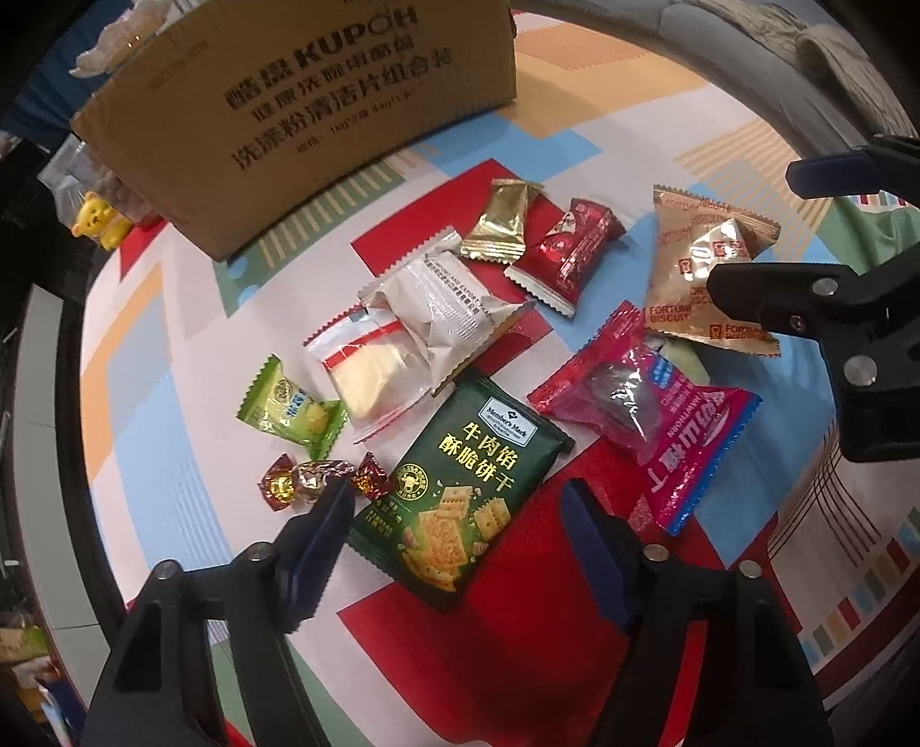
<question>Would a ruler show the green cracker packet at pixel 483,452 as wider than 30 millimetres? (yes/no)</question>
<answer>yes</answer>
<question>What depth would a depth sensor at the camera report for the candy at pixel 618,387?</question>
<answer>108 millimetres</answer>
